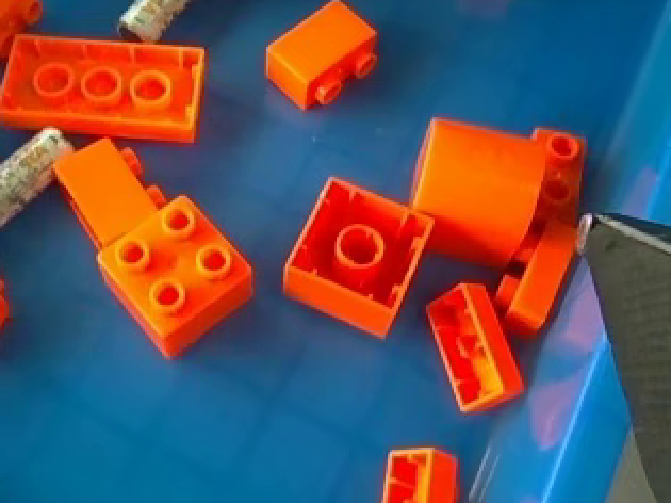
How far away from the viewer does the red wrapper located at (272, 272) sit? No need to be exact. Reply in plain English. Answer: I'd need a view that shows the red wrapper, and this one doesn't.
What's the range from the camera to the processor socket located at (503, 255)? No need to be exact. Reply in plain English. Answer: The camera can't see the processor socket from here.
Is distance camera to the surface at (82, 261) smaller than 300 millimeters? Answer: yes
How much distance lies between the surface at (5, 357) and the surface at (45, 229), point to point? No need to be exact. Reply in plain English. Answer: A straight line from the surface at (5, 357) to the surface at (45, 229) would be 38 millimeters long.
